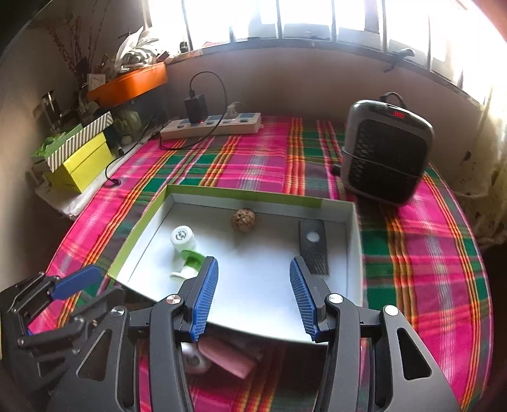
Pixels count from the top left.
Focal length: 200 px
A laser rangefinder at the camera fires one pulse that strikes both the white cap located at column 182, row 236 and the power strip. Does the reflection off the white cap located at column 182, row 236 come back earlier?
yes
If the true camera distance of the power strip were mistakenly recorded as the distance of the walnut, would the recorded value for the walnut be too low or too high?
too high
